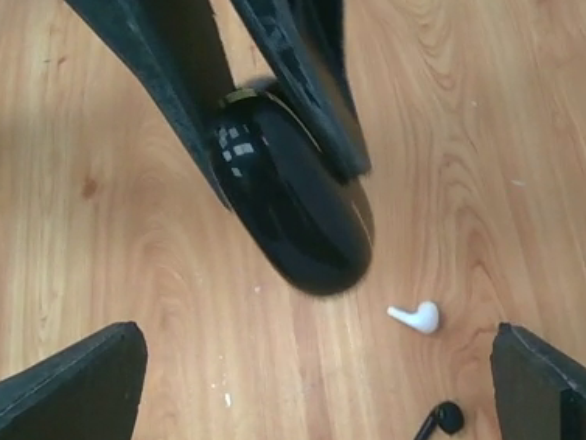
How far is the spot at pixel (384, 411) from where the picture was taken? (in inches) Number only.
14.5

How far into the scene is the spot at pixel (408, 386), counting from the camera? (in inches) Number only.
14.6

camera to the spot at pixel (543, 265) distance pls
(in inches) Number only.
14.8

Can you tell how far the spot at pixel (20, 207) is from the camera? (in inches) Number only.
20.4

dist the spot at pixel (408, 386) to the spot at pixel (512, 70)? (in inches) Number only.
8.5

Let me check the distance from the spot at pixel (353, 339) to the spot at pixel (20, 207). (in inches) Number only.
11.1

